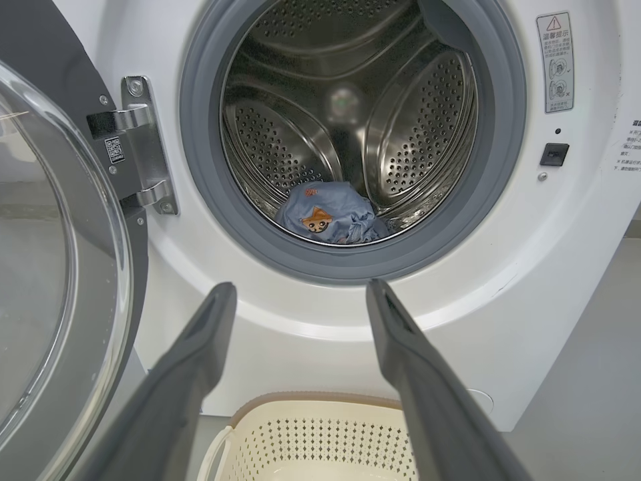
What's the depth to the steel drum at (418,113) (millimeters)? Answer in JSON.
=> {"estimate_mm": 591}
Compare the washing machine door at (51,61) with the point at (483,286): which one is closer to the camera? Answer in JSON.
=> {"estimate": "washing machine door at (51,61)"}
How far back is the point at (548,264) relative to the point at (103,78), as seen by the camera (millimeters)? Answer in JSON.
=> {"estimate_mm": 76}
I need to know which is nearer the camera, the point at (45,246) or the point at (113,177). Answer in JSON.
=> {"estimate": "point at (45,246)"}
Checking: how far is the point at (16,424) from my camera right now (millimeters)? Answer in JSON.
=> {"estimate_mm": 206}
How far into the scene is the point at (585,260), counting from the camera (millimeters)? Answer in JSON.
=> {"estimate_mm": 336}
